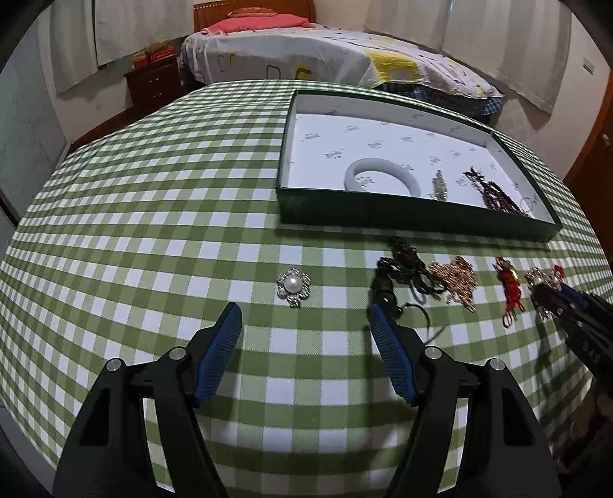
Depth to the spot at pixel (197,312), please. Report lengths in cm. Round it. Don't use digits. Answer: Thirteen centimetres.
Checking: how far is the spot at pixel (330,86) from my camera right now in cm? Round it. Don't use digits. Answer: Forty-three centimetres.
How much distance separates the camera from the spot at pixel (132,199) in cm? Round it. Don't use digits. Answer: Eighteen centimetres.
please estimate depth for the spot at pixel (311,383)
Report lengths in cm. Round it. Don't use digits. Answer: Eleven centimetres.
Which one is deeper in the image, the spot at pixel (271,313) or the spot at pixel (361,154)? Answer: The spot at pixel (361,154).
